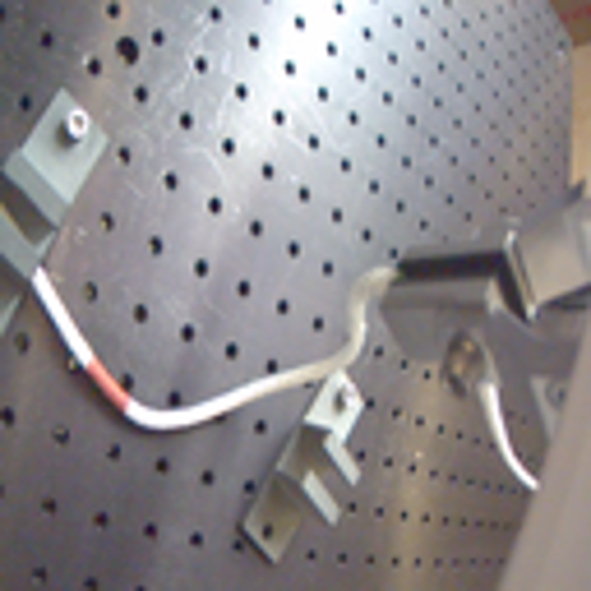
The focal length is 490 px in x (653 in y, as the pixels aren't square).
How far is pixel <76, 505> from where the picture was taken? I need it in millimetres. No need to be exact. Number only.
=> 196
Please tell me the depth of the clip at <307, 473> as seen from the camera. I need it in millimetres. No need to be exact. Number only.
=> 238
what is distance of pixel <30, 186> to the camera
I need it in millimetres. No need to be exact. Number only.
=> 161
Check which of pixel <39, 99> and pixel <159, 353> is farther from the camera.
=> pixel <159, 353>
